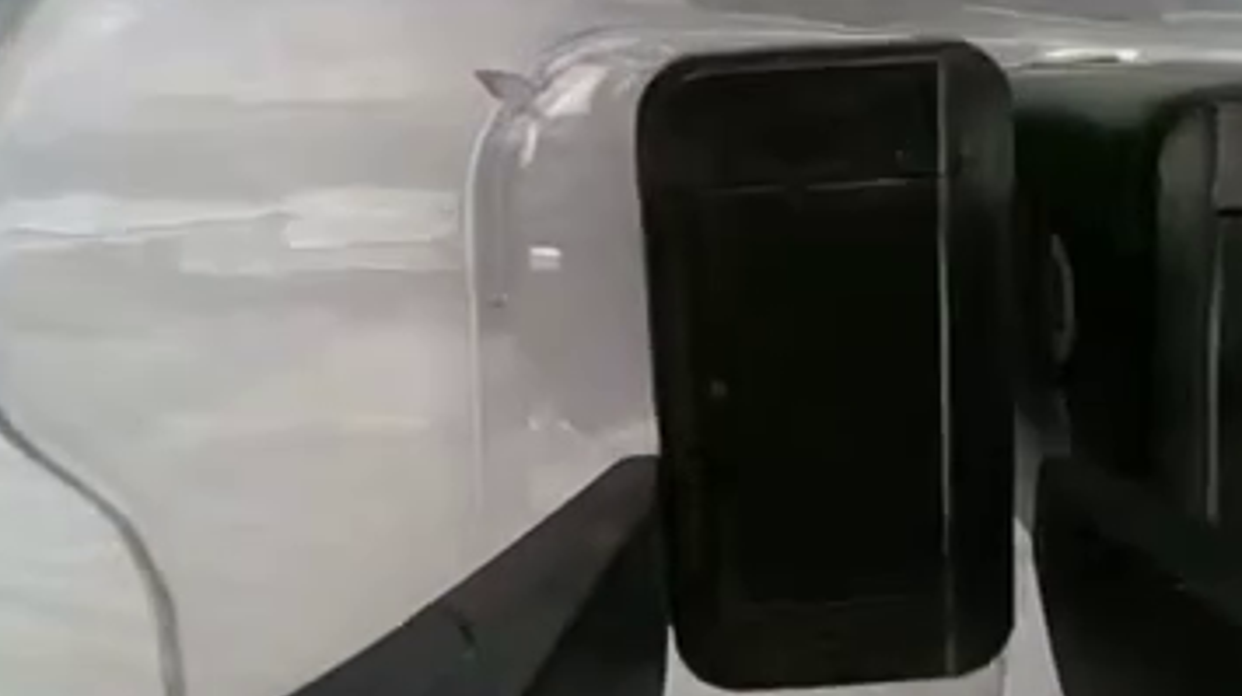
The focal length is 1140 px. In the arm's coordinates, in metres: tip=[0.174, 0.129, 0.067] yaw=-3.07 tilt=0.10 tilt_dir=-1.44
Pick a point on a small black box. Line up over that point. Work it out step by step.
Small black box: pixel (823, 358)
Going straight down, the gripper lands at: (860, 500)
Error right in the image ≈ -0.004 m
Error up in the image ≈ 0.016 m
Image right, in the arm's axes = (cos(yaw), sin(yaw)) = (cos(-3.07), sin(-3.07)) = (-0.997, -0.072)
Image up, in the arm's axes = (-sin(yaw), cos(yaw)) = (0.072, -0.997)
Move = error right × image right + error up × image up = -0.004 × (-0.997, -0.072) + 0.016 × (0.072, -0.997) = (0.005, -0.016) m
Target = tip + move = (0.174, 0.129) + (0.005, -0.016) = (0.179, 0.113) m
Length of the move = √(0.005² + (-0.016)²) = 0.017 m
Lined up before the move (within 0.02 m)? 0.017 < 0.02, so yes
